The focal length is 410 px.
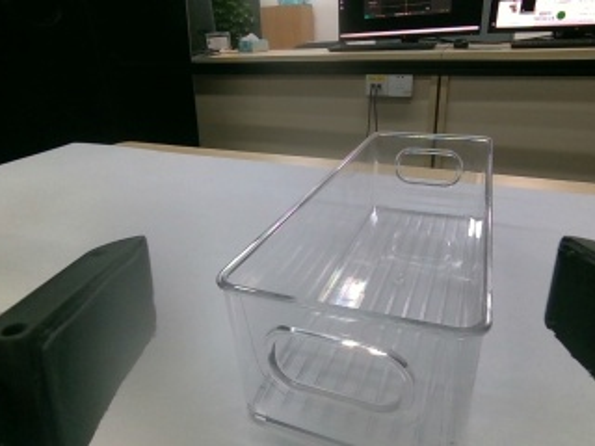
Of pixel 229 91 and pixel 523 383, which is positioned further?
pixel 229 91

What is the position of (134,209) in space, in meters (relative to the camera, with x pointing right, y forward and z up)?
(-0.166, 0.420, 0.014)

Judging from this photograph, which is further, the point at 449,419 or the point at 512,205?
the point at 512,205

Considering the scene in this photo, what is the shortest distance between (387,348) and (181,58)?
1470mm

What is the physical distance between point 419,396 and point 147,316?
0.345 feet

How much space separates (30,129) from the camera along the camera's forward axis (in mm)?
1420

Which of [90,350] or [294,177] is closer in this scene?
[90,350]

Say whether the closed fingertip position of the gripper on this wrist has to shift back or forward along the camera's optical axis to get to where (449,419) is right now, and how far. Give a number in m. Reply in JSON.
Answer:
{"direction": "forward", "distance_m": 0.031}

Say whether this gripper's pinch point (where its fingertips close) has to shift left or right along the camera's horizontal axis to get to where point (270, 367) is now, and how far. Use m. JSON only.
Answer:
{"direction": "left", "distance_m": 0.024}

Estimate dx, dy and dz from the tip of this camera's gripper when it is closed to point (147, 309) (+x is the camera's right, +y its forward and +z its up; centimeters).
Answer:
(-4.4, -2.7, -1.2)

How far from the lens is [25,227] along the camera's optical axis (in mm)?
393

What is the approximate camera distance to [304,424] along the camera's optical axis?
0.580 ft

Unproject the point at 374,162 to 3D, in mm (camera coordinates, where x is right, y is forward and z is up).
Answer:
(69, 358, 54)

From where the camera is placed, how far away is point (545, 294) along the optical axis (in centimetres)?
25.2

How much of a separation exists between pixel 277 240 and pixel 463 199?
218 mm

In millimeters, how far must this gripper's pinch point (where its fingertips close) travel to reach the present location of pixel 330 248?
167

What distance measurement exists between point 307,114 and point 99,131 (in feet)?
2.642

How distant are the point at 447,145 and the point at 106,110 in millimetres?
1499

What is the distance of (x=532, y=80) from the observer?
4.254 ft

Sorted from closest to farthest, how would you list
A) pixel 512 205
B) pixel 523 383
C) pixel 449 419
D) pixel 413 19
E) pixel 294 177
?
pixel 449 419 < pixel 523 383 < pixel 512 205 < pixel 294 177 < pixel 413 19

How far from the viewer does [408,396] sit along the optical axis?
0.146 m

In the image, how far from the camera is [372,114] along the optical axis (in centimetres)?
154.3

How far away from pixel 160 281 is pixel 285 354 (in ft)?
0.496

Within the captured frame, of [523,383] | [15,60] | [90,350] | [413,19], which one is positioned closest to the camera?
[90,350]

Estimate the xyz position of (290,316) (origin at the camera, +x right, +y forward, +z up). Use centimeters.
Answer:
(-0.2, 15.1, -3.5)

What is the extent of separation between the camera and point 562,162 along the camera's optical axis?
1.365 m

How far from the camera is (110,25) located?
1.420m
